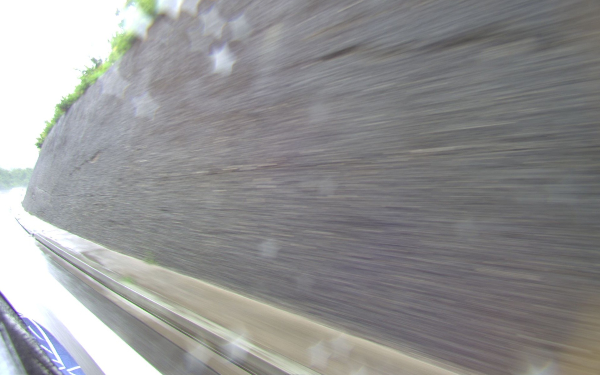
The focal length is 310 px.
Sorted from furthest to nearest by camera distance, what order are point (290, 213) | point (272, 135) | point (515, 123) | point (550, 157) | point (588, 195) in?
1. point (272, 135)
2. point (290, 213)
3. point (515, 123)
4. point (550, 157)
5. point (588, 195)

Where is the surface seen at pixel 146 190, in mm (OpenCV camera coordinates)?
(-3203, 91, 6724)

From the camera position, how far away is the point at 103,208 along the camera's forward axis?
8195 mm

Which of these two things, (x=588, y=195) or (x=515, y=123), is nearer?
(x=588, y=195)

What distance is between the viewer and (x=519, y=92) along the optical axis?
2.42 m

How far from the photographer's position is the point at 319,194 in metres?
3.56

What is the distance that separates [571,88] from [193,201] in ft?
16.0

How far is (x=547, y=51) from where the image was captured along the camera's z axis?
7.50ft

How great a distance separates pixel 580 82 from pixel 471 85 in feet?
2.30

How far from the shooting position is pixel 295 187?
3823 millimetres

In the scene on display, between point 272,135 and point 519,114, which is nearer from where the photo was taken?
point 519,114

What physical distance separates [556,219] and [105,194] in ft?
30.9

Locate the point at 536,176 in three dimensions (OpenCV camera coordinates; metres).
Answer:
(1.74, -0.07, 2.24)

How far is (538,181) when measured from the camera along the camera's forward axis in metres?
2.22

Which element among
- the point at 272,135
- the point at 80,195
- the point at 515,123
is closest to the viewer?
the point at 515,123

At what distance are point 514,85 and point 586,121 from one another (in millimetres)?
551

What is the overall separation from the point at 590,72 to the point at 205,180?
474 centimetres

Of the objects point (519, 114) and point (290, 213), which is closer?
point (519, 114)

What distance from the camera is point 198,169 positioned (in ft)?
17.8

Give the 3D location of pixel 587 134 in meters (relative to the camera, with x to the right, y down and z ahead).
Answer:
(1.98, -0.34, 2.12)

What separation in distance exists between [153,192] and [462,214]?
586cm

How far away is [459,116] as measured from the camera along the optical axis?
266 cm

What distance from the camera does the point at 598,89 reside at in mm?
2141
